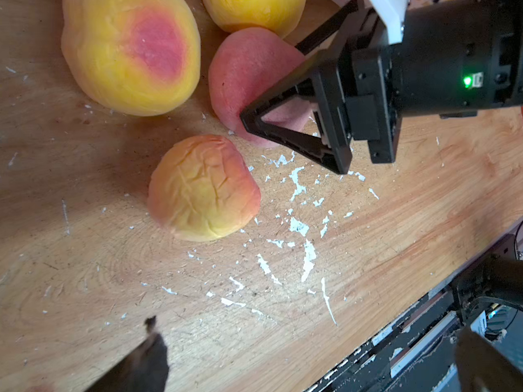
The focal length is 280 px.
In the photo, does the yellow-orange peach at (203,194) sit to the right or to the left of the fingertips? left
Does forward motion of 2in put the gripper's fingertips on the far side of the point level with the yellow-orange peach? no
